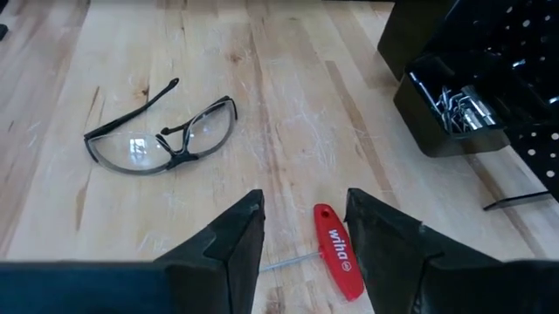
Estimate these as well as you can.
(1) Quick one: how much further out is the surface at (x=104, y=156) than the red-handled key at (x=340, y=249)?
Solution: ~4 centimeters.
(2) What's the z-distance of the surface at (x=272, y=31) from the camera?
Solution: ~40 centimeters.
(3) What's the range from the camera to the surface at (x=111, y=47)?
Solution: ~35 centimeters.
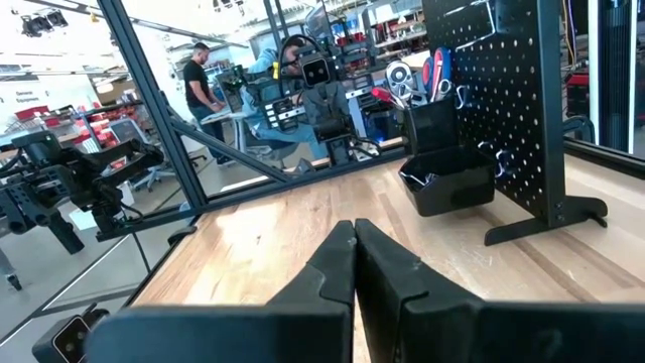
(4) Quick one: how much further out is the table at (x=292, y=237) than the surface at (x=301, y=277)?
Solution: ~46 centimeters.
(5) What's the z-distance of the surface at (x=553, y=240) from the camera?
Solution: ~35 centimeters.
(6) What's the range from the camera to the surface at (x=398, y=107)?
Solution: ~51 centimeters.
